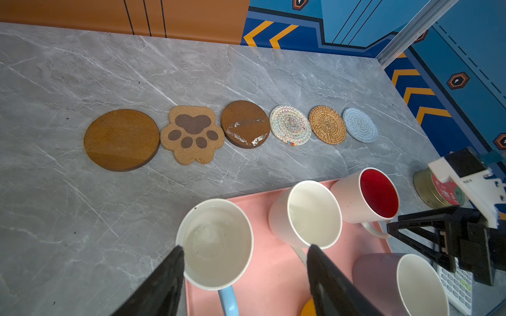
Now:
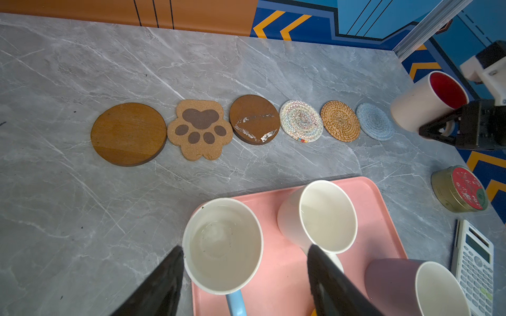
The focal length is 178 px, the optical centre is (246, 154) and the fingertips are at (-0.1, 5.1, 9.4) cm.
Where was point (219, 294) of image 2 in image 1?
[212, 290]
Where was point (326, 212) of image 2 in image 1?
[313, 210]
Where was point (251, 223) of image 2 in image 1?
[242, 223]
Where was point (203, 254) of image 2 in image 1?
[197, 255]
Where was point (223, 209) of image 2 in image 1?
[216, 210]
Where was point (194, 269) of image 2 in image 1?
[189, 269]
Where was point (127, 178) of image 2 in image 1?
[120, 182]
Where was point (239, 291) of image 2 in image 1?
[231, 287]
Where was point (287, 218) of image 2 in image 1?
[277, 218]
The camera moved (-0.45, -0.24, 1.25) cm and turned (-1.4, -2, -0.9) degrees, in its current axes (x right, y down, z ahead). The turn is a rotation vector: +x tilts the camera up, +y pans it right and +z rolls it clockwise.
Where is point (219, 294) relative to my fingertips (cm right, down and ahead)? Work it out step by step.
Match in image 1: (212, 290)
Lens distortion: small
Without the rotation = (212, 290) rotated by (1.4, 2, 0.9) degrees = (217, 282)
Disparity in y = 282 - 294 = -12 px
Pixels from centre = 282 - 154 = 128 px
Depth = (focal length * move down - pixels from centre * move ahead) / disparity = (178 * (-0.24) - 128 * 1.25) / (-12) = (-42.72 - 160) / (-12) = -202.72 / (-12) = 16.9 cm
Right of the camera: about -2.5 cm
Down from the camera: about 12.4 cm
Offset = (right, down, depth) - fingertips = (-2.5, 12.4, 16.9) - (-0.1, 5.1, 9.4) = (-2.4, 7.3, 7.5) cm
Between the fingers? no
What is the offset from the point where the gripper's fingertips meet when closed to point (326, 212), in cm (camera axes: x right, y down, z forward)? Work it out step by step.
Match in image 1: (313, 210)
Lens distortion: small
Without the rotation = (313, 210) rotated by (1.4, 2, 0.9) degrees = (319, 207)
Disparity in x = 319 - 326 = -7 px, too small to triangulate
Depth by eye: about 27.4 cm
Right of the camera: about 12.4 cm
Down from the camera: about 8.3 cm
Offset = (right, down, depth) - fingertips = (12.4, 8.3, 27.4) - (-0.1, 5.1, 9.4) = (12.5, 3.2, 18.0) cm
Between the fingers? no
